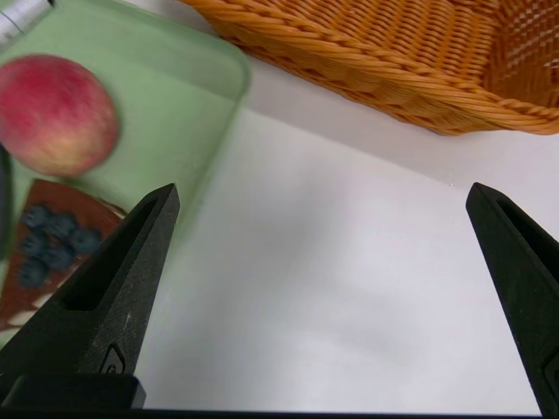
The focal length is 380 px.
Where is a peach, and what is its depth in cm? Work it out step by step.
Pixel: (46, 103)
Endpoints: (5, 148), (97, 79)
Size in pixels = √((97 - 5)² + (148 - 79)²) = 115 px
Actual size ≈ 6.7 cm
Depth = focal length · actual size / size in pixels = 380 · 6.7 / 115 = 22.1 cm
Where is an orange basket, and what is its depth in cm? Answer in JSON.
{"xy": [465, 66], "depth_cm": 31.6}
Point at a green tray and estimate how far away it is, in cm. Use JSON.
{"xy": [173, 73], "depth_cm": 29.9}
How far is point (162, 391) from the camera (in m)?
0.24
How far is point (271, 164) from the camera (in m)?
0.29
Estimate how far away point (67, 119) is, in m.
0.22
